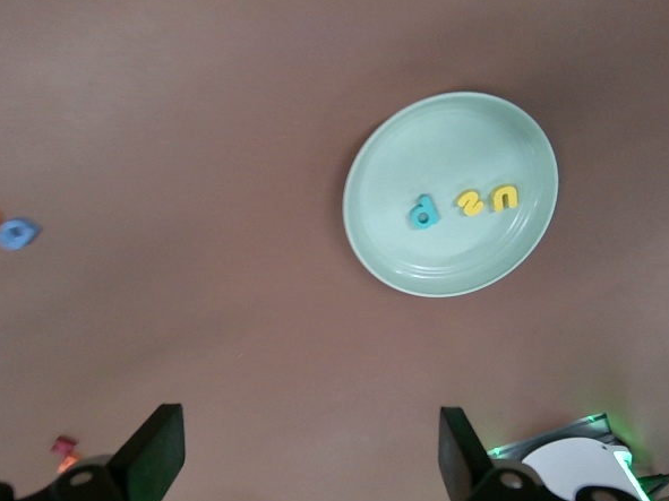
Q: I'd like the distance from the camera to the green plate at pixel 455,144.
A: approximately 397 millimetres
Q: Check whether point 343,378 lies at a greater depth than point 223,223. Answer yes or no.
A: yes
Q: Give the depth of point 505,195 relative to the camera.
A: approximately 419 millimetres
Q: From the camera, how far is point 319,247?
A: approximately 444 millimetres
